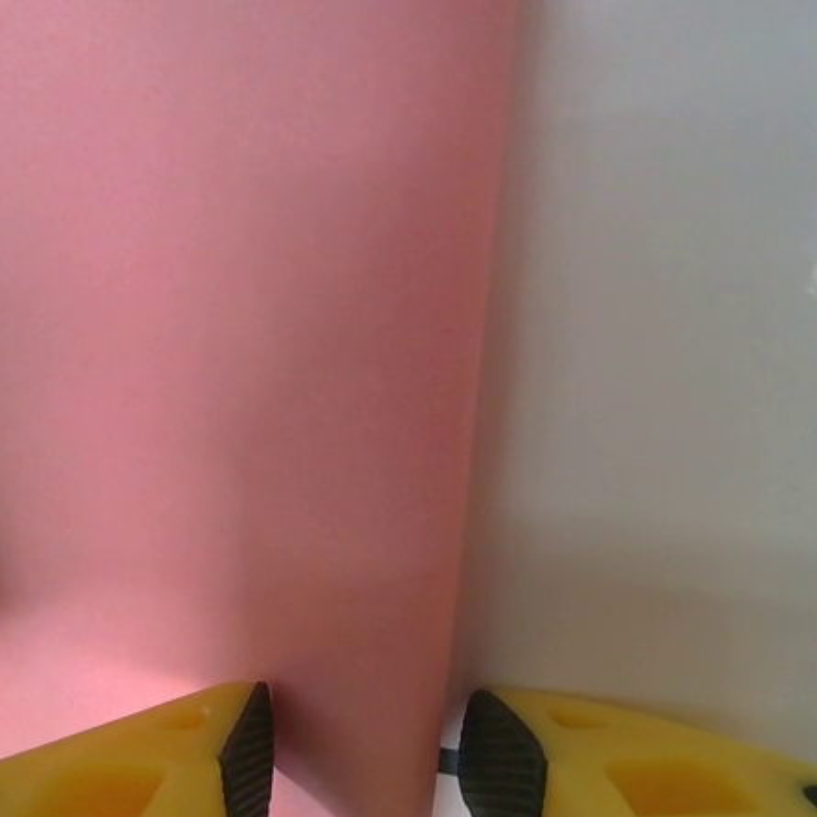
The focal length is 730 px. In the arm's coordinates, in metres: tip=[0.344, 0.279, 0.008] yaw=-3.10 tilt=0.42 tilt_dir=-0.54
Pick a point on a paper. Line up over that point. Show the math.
Paper: at (184, 331)
Spot straight below the gripper: (382, 716)
Offset right in the picture ≈ -0.023 m
Offset up in the picture ≈ 0.050 m
Picture right, in the arm's axes = (cos(yaw), sin(yaw)) = (cos(-3.10), sin(-3.10)) = (-0.999, -0.042)
Picture up, in the arm's axes = (-sin(yaw), cos(yaw)) = (0.042, -0.999)
Move = offset right × picture right + offset up × picture up = -0.023 × (-0.999, -0.042) + 0.050 × (0.042, -0.999) = (0.025, -0.049) m
New position = tip + move = (0.344, 0.279) + (0.025, -0.049) = (0.369, 0.230) m
Distance to move = √(0.025² + (-0.049)²) = 0.055 m
Lined up before moving (within 0.02 m)? 0.055 ≥ 0.02, so no
